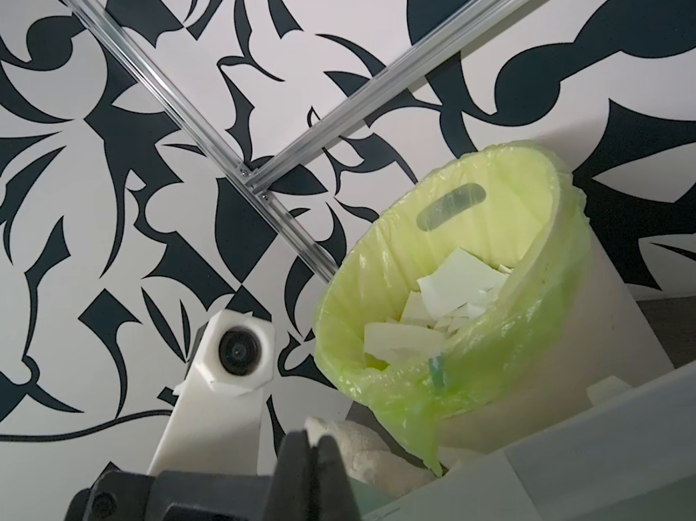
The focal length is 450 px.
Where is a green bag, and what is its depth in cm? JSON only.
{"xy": [498, 204], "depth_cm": 48.8}
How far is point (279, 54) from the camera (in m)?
0.65
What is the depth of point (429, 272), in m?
0.54
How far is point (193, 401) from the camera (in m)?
0.20
